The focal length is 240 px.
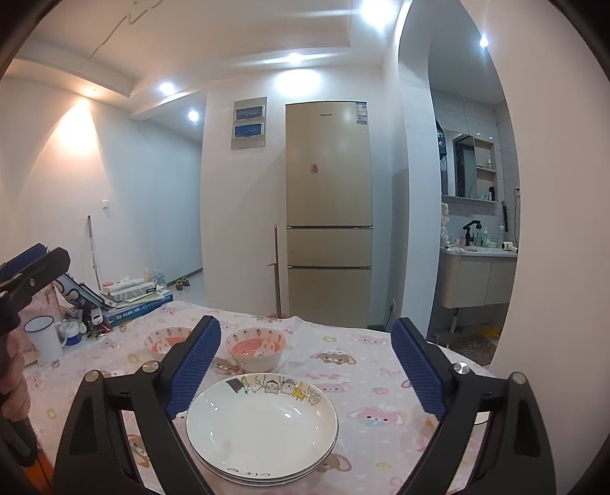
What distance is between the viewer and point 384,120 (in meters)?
1.677

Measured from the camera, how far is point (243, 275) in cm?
203.1

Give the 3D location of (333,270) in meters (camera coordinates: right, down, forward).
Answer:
(0.181, 0.099, 1.419)

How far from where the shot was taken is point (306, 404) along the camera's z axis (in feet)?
0.999

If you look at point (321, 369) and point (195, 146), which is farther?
point (195, 146)

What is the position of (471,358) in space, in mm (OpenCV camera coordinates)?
(1319, 818, 1357)

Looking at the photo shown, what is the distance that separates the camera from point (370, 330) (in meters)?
0.597

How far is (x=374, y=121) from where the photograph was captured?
1.690m

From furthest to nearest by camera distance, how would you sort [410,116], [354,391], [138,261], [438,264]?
[138,261], [438,264], [410,116], [354,391]

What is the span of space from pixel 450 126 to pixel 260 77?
1.825 metres

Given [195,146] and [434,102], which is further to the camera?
[195,146]

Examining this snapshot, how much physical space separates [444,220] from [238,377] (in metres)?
1.549

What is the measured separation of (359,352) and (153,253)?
317.2 cm

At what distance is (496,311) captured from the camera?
169.7cm

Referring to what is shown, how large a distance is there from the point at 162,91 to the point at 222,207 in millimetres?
1588

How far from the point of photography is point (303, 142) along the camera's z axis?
1.321 m

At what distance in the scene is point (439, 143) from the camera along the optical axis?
1.311 meters

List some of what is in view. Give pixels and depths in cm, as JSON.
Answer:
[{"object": "washbasin alcove", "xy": [473, 274], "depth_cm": 135.3}, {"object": "cartoon tablecloth", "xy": [343, 353], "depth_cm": 48.7}]
